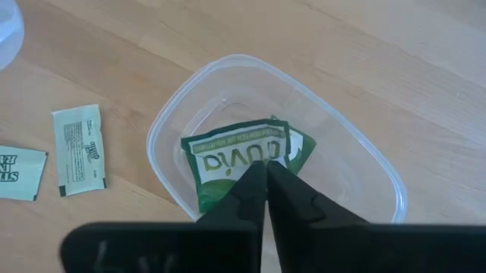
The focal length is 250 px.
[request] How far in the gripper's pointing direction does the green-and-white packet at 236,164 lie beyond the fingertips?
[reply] 0.6 centimeters
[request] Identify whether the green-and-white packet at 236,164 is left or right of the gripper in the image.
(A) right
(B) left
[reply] B
